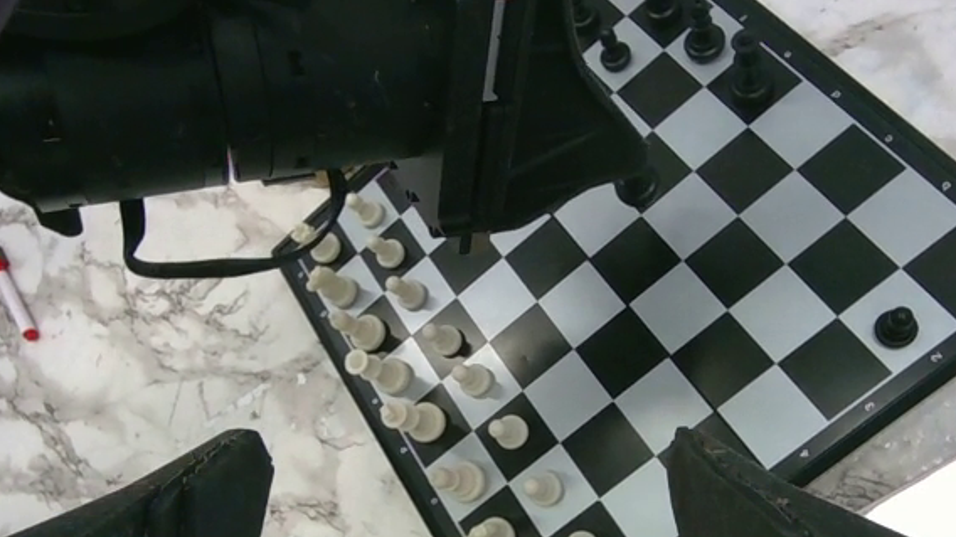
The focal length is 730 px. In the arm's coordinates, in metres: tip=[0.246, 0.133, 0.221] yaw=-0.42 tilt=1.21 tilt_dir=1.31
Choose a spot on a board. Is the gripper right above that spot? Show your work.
Board: pixel (677, 313)
Going straight down, the gripper lands at: (651, 517)
Error right in the image ≈ 0.020 m
Error up in the image ≈ 0.089 m
Image right, in the arm's axes = (cos(yaw), sin(yaw)) = (cos(-0.42), sin(-0.42)) = (0.913, -0.408)
Image up, in the arm's axes = (-sin(yaw), cos(yaw)) = (0.408, 0.913)
Move = error right × image right + error up × image up = 0.020 × (0.913, -0.408) + 0.089 × (0.408, 0.913) = (0.055, 0.073) m
Target = tip + move = (0.246, 0.133) + (0.055, 0.073) = (0.301, 0.206) m
Distance to move = √(0.055² + 0.073²) = 0.091 m
Lined up (within 0.02 m)? 0.091 ≥ 0.02, so no
